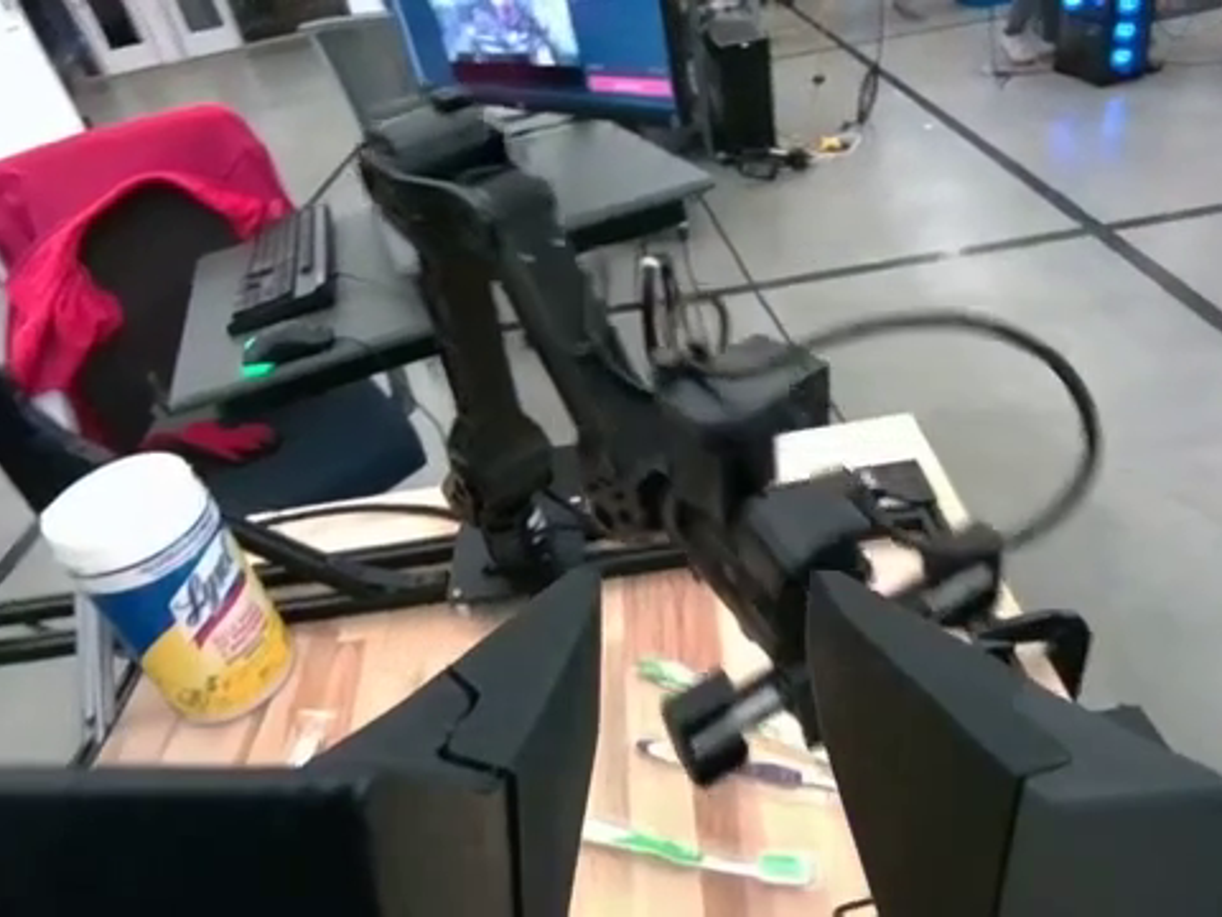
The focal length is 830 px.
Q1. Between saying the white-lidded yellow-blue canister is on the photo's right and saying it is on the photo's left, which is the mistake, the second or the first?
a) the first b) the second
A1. a) the first

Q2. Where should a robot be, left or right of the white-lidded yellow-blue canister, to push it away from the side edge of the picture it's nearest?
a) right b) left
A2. b) left

